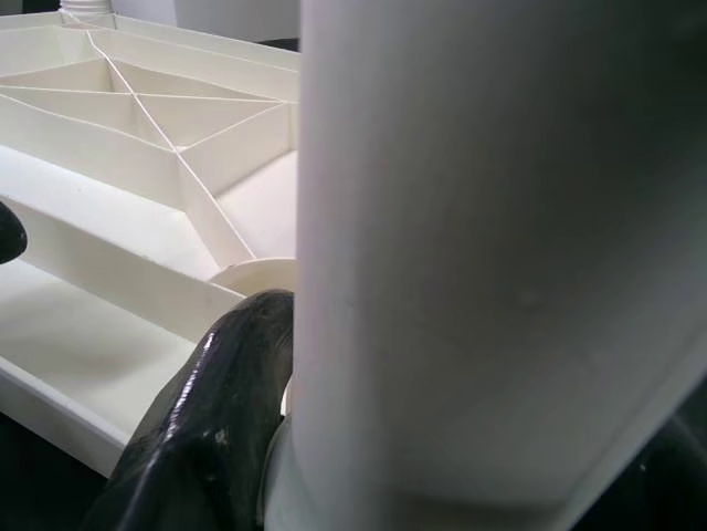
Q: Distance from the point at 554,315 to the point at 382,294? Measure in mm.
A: 18 mm
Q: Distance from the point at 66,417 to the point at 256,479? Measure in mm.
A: 86 mm
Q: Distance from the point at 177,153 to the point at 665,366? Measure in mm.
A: 224 mm
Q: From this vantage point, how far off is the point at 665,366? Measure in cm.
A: 5.2 cm
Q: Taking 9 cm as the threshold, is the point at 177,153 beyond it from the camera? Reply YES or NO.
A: YES
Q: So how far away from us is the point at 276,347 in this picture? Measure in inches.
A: 2.8 in
